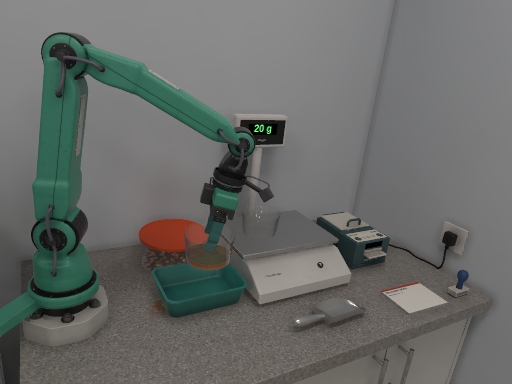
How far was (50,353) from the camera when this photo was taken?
77.9 centimetres

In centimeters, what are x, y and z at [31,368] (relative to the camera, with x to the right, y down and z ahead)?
(-42.1, 33.1, 74.1)

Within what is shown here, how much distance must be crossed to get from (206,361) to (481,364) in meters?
0.898

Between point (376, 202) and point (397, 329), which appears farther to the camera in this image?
point (376, 202)

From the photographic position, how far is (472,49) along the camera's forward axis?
114.9 centimetres

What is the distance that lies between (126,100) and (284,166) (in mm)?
579

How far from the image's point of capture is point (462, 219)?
121.7 centimetres

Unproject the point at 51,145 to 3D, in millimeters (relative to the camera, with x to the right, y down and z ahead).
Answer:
(-364, -83, 703)

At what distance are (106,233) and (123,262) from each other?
0.370ft

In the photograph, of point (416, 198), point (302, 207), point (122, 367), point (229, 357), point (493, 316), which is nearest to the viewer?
point (122, 367)

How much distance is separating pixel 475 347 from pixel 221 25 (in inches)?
48.23

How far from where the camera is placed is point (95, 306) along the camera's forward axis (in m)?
0.853

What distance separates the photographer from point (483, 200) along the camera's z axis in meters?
1.155

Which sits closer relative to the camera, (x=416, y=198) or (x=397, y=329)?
(x=397, y=329)

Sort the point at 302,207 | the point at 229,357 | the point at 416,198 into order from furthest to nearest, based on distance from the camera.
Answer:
the point at 302,207 → the point at 416,198 → the point at 229,357

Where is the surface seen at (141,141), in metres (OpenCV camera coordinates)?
(-0.325, -0.143, 1.123)

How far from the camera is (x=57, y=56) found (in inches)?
25.58

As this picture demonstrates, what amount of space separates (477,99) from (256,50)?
662mm

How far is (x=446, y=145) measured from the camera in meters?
1.245

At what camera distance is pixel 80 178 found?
0.801m

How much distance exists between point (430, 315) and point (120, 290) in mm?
800

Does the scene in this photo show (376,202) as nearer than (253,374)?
No

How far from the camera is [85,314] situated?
0.829 meters
